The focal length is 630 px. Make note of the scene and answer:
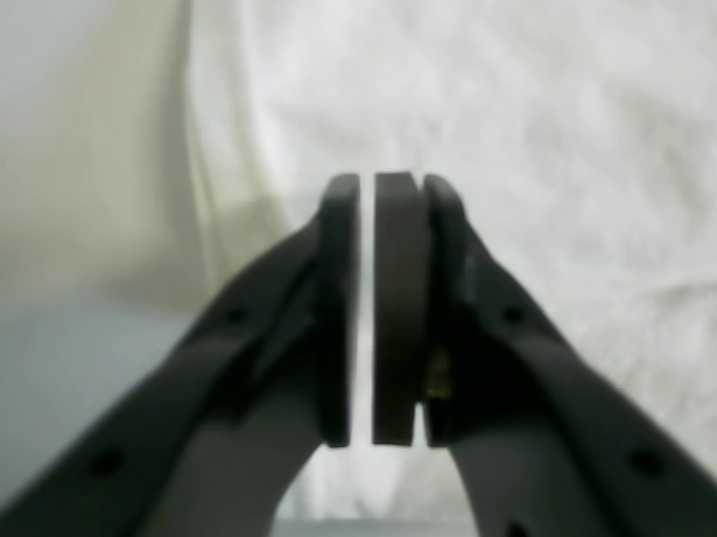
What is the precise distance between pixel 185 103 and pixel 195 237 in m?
0.04

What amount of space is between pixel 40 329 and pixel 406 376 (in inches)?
5.69

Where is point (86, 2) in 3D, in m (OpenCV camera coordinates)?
(-0.072, -0.071, 0.169)

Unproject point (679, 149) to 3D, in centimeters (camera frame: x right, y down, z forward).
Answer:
(7.0, -2.6, 13.5)

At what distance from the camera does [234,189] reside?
0.550 ft

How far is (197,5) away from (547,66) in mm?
88

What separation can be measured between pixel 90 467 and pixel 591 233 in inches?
4.64

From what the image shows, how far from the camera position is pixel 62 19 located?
17.2 cm

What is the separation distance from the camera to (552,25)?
0.451 feet

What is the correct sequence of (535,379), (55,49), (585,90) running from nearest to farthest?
(535,379), (585,90), (55,49)

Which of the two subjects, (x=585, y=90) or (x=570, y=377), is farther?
(x=585, y=90)

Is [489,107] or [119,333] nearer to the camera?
[489,107]

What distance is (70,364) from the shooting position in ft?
0.64

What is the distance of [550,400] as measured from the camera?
69 mm

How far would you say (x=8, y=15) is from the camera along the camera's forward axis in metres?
0.18

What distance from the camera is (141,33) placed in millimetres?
167

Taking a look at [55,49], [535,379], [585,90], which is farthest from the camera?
[55,49]

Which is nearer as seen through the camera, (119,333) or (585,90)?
(585,90)

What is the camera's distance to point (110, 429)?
68 mm

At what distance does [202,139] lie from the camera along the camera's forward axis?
0.550 ft

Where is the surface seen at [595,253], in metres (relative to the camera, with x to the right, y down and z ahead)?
(0.055, -0.004, 0.146)

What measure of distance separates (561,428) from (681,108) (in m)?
0.10

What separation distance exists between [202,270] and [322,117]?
0.05 metres
